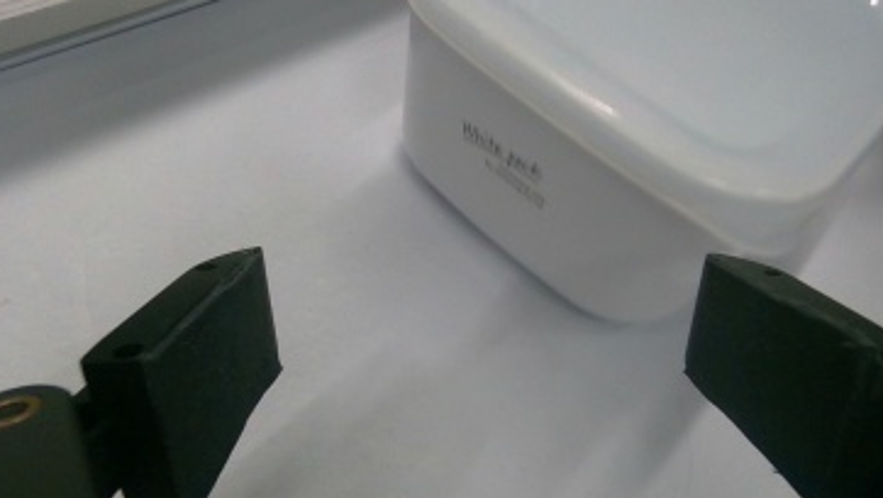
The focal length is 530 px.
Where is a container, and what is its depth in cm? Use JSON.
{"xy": [642, 135], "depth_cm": 10.9}
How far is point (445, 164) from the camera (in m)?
0.157
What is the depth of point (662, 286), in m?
0.133
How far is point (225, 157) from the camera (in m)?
0.165
